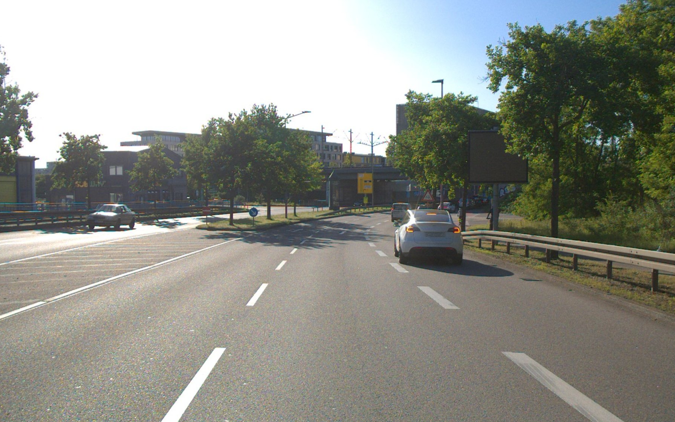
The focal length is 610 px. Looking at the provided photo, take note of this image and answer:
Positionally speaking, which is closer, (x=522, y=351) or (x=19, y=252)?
(x=522, y=351)

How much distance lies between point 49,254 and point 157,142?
36633mm

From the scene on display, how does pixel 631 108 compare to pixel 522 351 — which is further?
pixel 631 108

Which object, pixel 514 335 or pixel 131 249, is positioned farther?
pixel 131 249

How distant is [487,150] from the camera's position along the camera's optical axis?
2569 cm

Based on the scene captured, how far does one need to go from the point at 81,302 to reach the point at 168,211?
47502 millimetres

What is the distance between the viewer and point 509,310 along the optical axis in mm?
9971

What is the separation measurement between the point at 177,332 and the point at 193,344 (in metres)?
0.73

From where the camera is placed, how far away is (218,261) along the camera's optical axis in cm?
1832

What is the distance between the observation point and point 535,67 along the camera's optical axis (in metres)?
16.7

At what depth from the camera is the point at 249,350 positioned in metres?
6.76

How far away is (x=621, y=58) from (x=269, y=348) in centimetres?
1426

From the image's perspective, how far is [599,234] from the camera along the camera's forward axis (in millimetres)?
25644

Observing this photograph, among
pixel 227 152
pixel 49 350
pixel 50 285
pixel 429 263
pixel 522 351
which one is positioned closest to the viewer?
pixel 49 350

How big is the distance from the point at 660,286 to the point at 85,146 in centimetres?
3828

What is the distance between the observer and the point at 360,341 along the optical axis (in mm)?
7349

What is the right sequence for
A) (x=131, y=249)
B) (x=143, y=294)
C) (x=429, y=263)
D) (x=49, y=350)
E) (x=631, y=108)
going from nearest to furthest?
(x=49, y=350), (x=143, y=294), (x=631, y=108), (x=429, y=263), (x=131, y=249)

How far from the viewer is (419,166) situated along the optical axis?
131 feet

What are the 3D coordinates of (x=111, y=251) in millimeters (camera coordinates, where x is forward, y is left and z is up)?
(20966, 7806, -1324)

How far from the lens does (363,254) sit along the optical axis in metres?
22.9

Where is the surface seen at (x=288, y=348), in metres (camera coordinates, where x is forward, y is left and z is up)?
(6.90, 0.56, -1.49)

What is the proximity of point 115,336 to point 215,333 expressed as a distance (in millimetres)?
1194

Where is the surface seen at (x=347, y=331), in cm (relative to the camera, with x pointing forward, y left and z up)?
(799, -14, -151)
